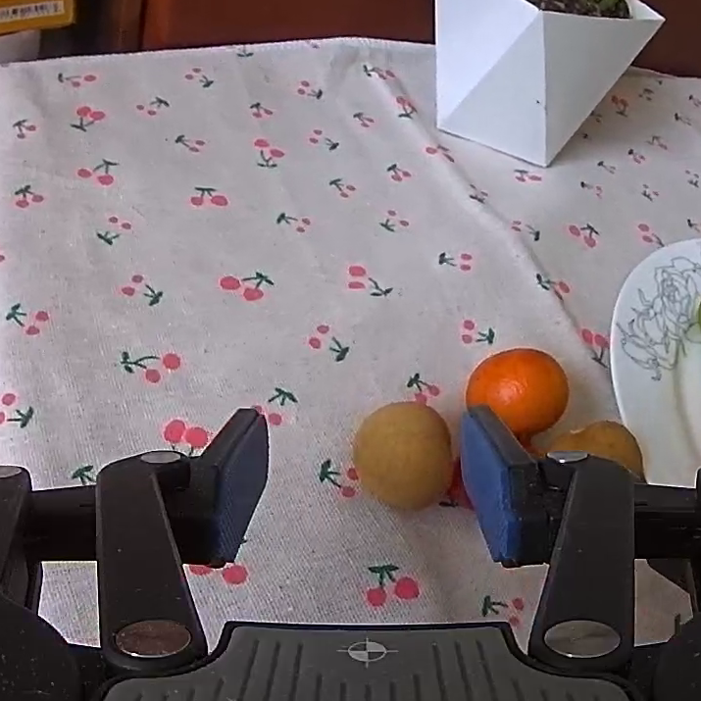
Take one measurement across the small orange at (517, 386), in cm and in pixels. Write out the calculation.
Real size ≈ 3.0 cm
Endpoints: (478, 363), (563, 413)
Apparent size = sqrt((563 - 478)^2 + (413 - 363)^2) = 99 px
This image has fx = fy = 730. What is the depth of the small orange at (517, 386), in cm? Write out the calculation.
Distance = focal length * real size / apparent size = 730 * 3.0 / 99 = 22.1 cm
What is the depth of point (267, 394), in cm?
21.4
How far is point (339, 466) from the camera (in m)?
0.20
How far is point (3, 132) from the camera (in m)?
0.26
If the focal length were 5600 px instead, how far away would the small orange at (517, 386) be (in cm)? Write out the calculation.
Distance = focal length * real size / apparent size = 5600 * 3.0 / 99 = 169.7 cm
